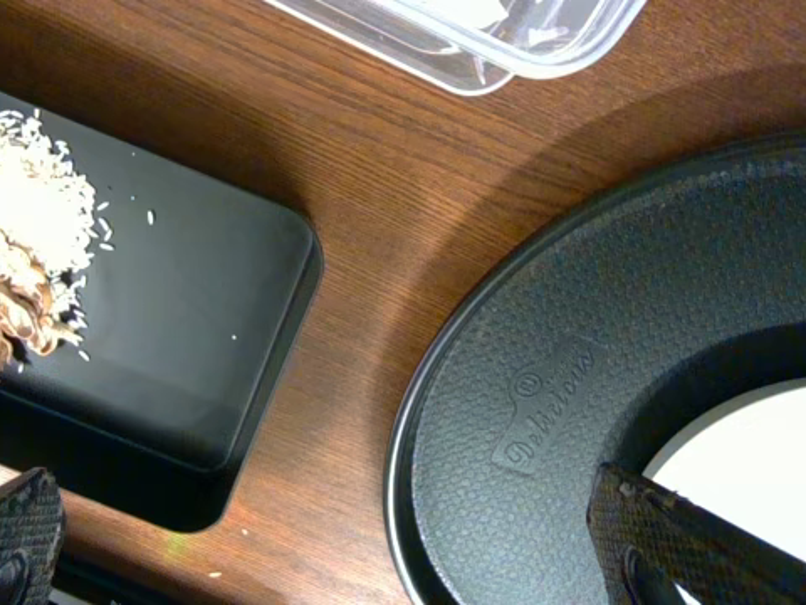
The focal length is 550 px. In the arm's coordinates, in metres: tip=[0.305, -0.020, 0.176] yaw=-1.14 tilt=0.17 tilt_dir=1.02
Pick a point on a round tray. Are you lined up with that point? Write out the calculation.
Round tray: pixel (677, 301)
Going straight down, the gripper lands at: (364, 255)
Offset right in the image ≈ 0.151 m
Offset up in the image ≈ -0.017 m
Image right, in the arm's axes = (cos(yaw), sin(yaw)) = (cos(-1.14), sin(-1.14)) = (0.418, -0.909)
Image up, in the arm's axes = (-sin(yaw), cos(yaw)) = (0.909, 0.418)
Move = offset right × image right + offset up × image up = 0.151 × (0.418, -0.909) + (-0.017) × (0.909, 0.418) = (0.048, -0.144) m
Target = tip + move = (0.305, -0.020) + (0.048, -0.144) = (0.353, -0.164) m
Distance to move = √(0.048² + (-0.144)²) = 0.152 m
Lined up (within 0.02 m)? 0.152 ≥ 0.02, so no
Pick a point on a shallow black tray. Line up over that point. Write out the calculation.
Shallow black tray: pixel (136, 420)
Going straight down, the gripper lands at: (364, 255)
Offset right in the image ≈ -0.129 m
Offset up in the image ≈ -0.103 m
Image right, in the arm's axes = (cos(yaw), sin(yaw)) = (cos(-1.14), sin(-1.14)) = (0.418, -0.909)
Image up, in the arm's axes = (-sin(yaw), cos(yaw)) = (0.909, 0.418)
Move = offset right × image right + offset up × image up = -0.129 × (0.418, -0.909) + (-0.103) × (0.909, 0.418) = (-0.148, 0.074) m
Target = tip + move = (0.305, -0.020) + (-0.148, 0.074) = (0.157, 0.054) m
Distance to move = √((-0.148)² + 0.074²) = 0.165 m
Lined up before moving (within 0.02 m)? 0.165 ≥ 0.02, so no
